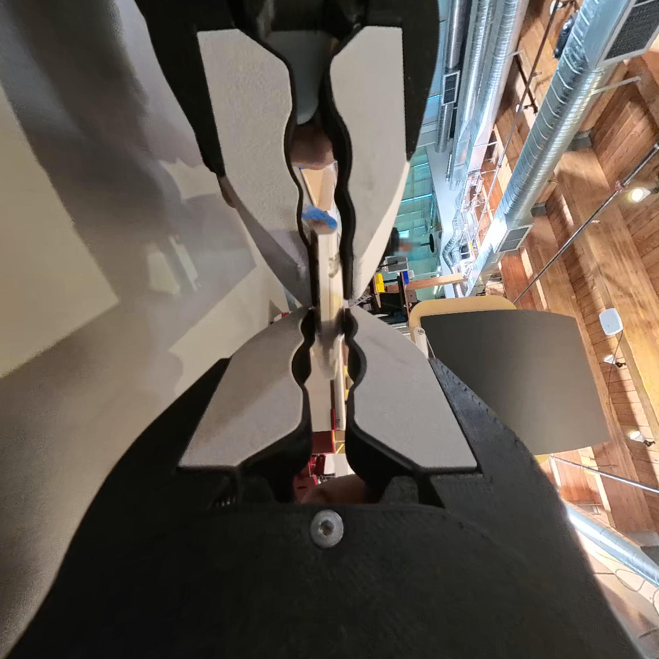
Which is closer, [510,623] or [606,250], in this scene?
[510,623]

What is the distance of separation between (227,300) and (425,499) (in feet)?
0.632

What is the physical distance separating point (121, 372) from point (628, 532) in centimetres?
531.5

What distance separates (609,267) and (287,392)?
167.00 inches

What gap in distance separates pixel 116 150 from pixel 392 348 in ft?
0.538

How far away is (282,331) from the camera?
0.355 feet

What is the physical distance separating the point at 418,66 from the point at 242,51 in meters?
0.059

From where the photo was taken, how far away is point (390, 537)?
4.9 centimetres

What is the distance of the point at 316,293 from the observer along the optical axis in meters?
0.118

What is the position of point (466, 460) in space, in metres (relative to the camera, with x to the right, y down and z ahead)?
(0.031, 0.029, 0.065)

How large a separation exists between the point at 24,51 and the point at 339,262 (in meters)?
0.143

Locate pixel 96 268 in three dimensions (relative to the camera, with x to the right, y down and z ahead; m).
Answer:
(-0.100, -0.026, 0.126)

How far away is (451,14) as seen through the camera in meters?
4.525

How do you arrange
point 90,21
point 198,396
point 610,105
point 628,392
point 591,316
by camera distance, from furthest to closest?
point 591,316 > point 628,392 > point 610,105 > point 90,21 > point 198,396

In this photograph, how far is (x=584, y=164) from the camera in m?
3.273

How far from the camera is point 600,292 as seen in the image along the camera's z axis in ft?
10.277

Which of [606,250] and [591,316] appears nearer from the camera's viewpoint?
[606,250]

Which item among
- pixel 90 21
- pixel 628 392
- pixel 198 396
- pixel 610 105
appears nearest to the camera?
pixel 198 396

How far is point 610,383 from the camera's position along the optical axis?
3580 millimetres

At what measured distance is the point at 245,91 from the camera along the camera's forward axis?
0.094 metres

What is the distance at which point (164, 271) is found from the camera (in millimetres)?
162

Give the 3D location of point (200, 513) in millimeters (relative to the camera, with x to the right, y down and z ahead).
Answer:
(-25, 35, 56)
